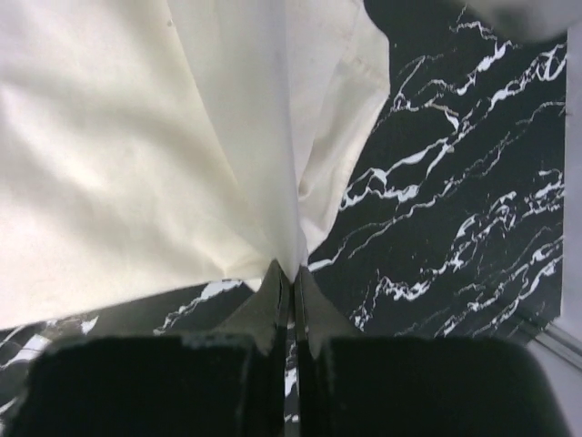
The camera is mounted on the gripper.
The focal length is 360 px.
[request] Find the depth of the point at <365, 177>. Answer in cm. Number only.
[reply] 25.9
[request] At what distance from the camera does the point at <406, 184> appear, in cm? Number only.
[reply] 27.9
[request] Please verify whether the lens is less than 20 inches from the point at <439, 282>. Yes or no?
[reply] yes
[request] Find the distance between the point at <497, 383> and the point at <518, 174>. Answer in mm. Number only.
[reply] 367
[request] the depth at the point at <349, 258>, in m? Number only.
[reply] 0.283
